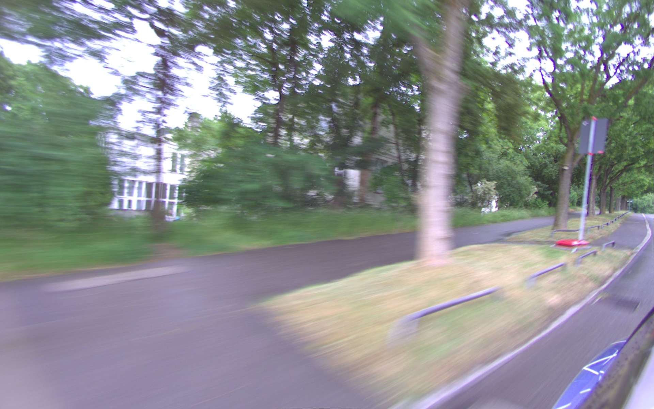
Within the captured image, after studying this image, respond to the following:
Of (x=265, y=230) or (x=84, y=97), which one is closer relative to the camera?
(x=84, y=97)

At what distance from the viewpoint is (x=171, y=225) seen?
7.80 meters

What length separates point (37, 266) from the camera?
522cm

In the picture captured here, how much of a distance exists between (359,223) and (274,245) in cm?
392

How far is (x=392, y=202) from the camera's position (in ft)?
45.9

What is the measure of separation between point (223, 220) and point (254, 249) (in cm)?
134

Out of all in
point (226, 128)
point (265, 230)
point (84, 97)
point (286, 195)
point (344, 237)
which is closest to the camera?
point (84, 97)

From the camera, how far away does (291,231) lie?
907 cm

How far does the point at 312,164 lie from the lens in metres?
8.98

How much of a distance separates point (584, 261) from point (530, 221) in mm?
15520

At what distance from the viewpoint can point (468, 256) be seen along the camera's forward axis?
7.13 meters

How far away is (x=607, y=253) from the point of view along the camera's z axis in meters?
8.41

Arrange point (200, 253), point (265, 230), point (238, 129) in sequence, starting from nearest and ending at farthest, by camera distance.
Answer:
point (200, 253), point (265, 230), point (238, 129)

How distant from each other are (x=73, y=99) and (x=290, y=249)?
196 inches

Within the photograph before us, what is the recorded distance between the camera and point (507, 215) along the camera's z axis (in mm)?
21991

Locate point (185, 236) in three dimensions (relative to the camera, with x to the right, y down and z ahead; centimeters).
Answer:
(-309, 77, 762)

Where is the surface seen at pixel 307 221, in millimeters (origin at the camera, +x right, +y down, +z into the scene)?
(-434, 579, 9576)

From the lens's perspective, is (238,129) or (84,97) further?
(238,129)

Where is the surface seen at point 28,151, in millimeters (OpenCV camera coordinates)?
(-4568, -735, 5249)

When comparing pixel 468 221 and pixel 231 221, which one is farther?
pixel 468 221

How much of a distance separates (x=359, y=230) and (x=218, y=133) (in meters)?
8.35

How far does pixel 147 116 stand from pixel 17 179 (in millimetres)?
5677

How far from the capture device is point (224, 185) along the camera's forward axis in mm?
10038
